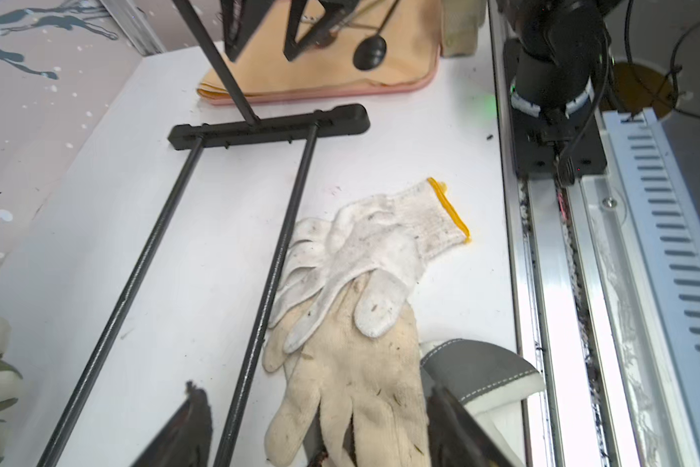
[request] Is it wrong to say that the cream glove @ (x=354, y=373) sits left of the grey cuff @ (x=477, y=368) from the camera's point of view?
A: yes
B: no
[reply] B
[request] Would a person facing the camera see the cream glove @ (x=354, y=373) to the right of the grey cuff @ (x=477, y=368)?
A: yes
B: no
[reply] A
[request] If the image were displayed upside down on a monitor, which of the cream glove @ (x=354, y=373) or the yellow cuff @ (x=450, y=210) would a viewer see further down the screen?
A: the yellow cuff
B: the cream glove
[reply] A
